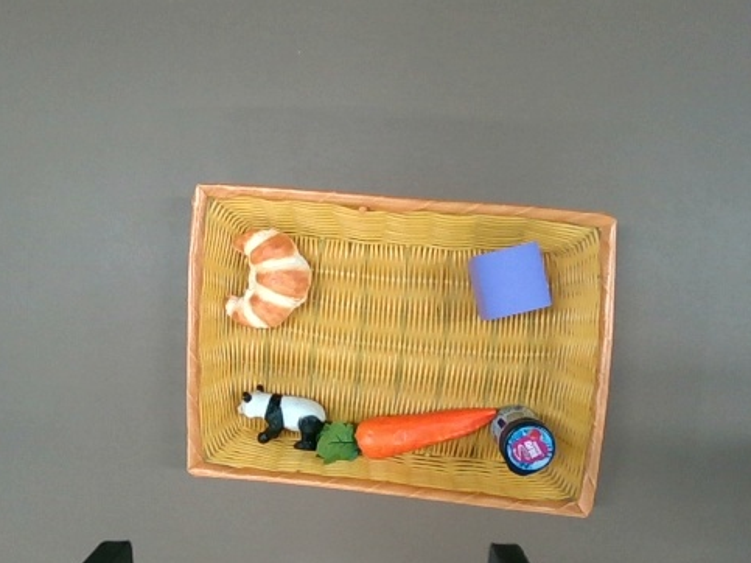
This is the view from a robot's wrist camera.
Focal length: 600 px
is the basket near [386, 338] over 60 cm wide -> no
I'm curious how long the basket near [386, 338] is. Tell me briefly. -> 39.6 cm or so.
Work out how far the basket near [386, 338] is from the camera's viewpoint. Answer in a sentence. -> I'd estimate 62.7 cm.
